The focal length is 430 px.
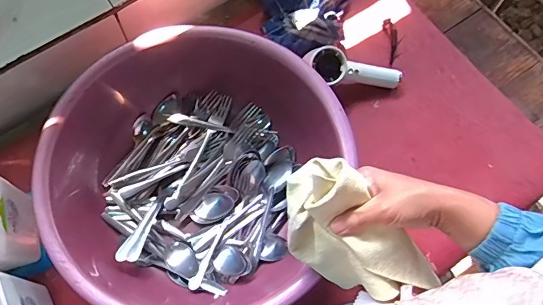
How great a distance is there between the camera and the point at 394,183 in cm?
42.3

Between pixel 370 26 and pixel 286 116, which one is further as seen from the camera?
pixel 370 26

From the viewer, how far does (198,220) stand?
0.61m

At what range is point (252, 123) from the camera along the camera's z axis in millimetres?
657

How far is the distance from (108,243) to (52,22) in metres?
0.33

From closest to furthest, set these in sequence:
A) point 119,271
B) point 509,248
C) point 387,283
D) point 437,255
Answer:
point 509,248
point 387,283
point 119,271
point 437,255

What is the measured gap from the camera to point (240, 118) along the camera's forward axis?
2.177 feet

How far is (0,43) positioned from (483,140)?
2.442 ft

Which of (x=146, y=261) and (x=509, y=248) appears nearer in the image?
(x=509, y=248)

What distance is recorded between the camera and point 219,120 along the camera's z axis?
66.1 cm

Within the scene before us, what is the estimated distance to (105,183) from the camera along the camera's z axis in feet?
2.02

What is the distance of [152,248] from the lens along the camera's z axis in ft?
1.96

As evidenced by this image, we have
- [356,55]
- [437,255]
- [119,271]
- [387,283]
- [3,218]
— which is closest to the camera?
[387,283]

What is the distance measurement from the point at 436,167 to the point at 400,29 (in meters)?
0.24

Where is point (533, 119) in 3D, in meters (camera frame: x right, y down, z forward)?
(0.418, -0.052, 0.734)

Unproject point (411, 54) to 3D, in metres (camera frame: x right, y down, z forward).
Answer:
(0.229, -0.162, 0.735)

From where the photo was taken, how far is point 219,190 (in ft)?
2.04

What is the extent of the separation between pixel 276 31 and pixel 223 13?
14.0 centimetres

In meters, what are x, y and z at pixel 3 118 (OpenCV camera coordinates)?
(-0.434, -0.055, 0.660)

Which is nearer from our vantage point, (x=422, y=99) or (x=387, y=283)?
(x=387, y=283)

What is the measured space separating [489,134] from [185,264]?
0.51 meters

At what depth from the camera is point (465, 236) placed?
16.41 inches

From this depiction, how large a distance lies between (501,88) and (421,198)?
446mm
